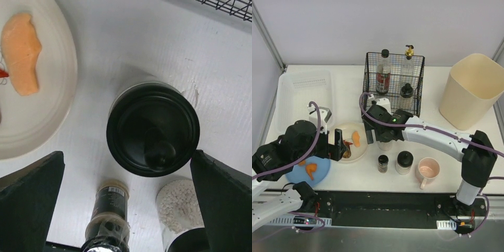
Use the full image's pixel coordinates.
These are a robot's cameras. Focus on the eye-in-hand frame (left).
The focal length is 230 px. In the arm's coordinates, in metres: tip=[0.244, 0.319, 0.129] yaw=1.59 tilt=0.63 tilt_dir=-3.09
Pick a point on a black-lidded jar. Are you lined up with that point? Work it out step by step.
Black-lidded jar: at (152, 128)
Spot straight below the gripper: (127, 154)
Offset right in the picture ≈ 0.016 m
Offset up in the picture ≈ 0.020 m
Picture right, in the arm's axes = (cos(yaw), sin(yaw)) = (cos(1.59), sin(1.59)) = (-0.019, 1.000)
Picture up, in the arm's axes = (-sin(yaw), cos(yaw)) = (-1.000, -0.019)
Move = offset right · picture right + offset up · picture up = 0.016 · (-0.019, 1.000) + 0.020 · (-1.000, -0.019) = (-0.020, 0.016) m
Goal = tip + move = (0.244, 0.319) + (-0.020, 0.016) = (0.224, 0.335) m
Distance to move = √((-0.020)² + 0.016²) = 0.026 m
Lined up (within 0.02 m)? 0.026 ≥ 0.02, so no
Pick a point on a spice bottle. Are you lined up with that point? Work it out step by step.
Spice bottle: at (109, 220)
Spot straight below the gripper: (127, 154)
Offset right in the picture ≈ -0.017 m
Offset up in the picture ≈ -0.075 m
Picture right, in the arm's axes = (cos(yaw), sin(yaw)) = (cos(1.59), sin(1.59)) = (-0.019, 1.000)
Picture up, in the arm's axes = (-sin(yaw), cos(yaw)) = (-1.000, -0.019)
Move = offset right · picture right + offset up · picture up = -0.017 · (-0.019, 1.000) + (-0.075) · (-1.000, -0.019) = (0.075, -0.016) m
Goal = tip + move = (0.244, 0.319) + (0.075, -0.016) = (0.319, 0.303) m
Distance to move = √(0.075² + (-0.016)²) = 0.077 m
Lined up (within 0.02 m)? 0.077 ≥ 0.02, so no
